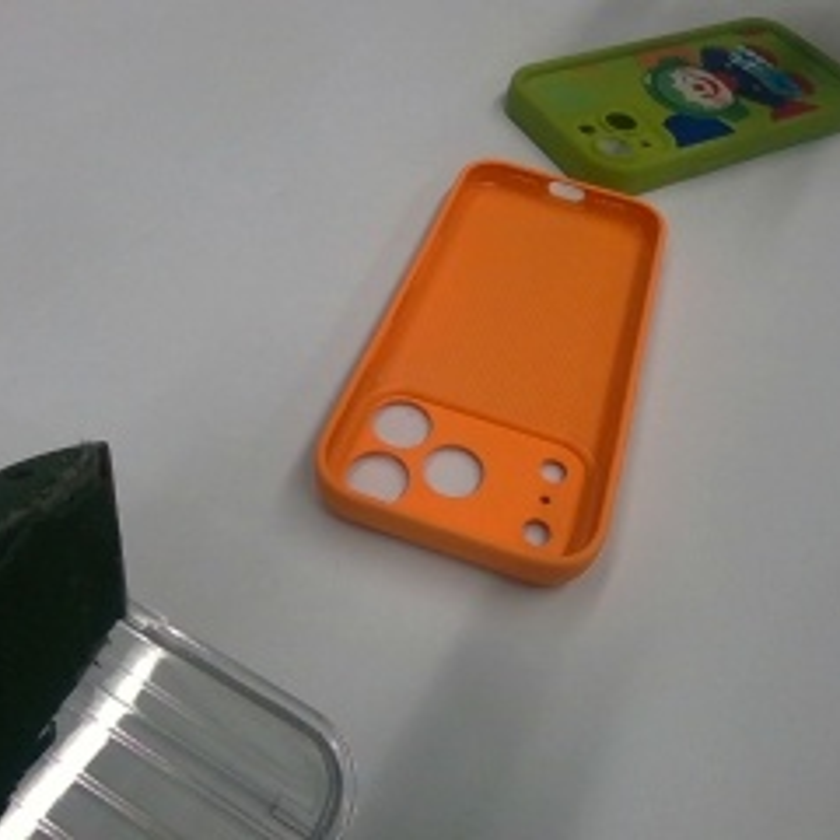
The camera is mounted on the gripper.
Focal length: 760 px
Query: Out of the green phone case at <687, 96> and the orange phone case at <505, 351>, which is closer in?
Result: the orange phone case
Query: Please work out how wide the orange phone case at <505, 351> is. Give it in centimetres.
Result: approximately 7.6 centimetres
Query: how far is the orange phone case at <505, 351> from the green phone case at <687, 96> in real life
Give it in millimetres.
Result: approximately 161 millimetres
